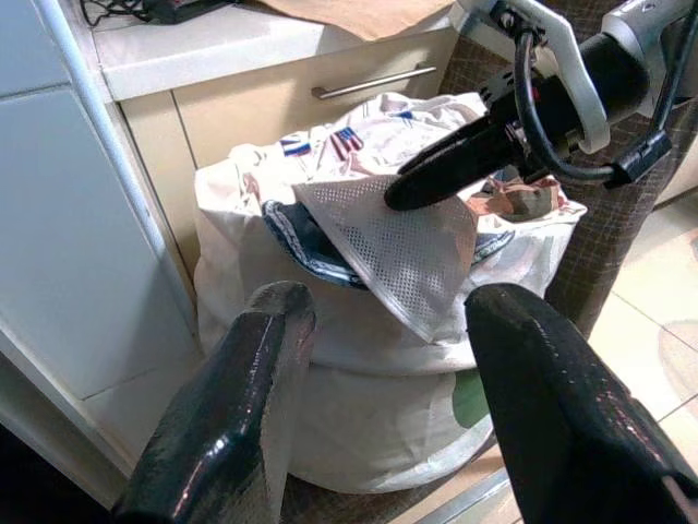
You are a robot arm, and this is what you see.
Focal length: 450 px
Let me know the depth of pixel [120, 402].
It's about 472 millimeters away.
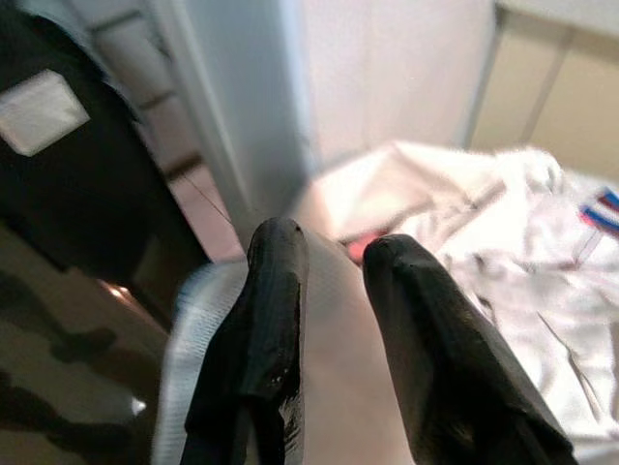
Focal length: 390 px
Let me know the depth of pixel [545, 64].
It's about 346 millimeters away.
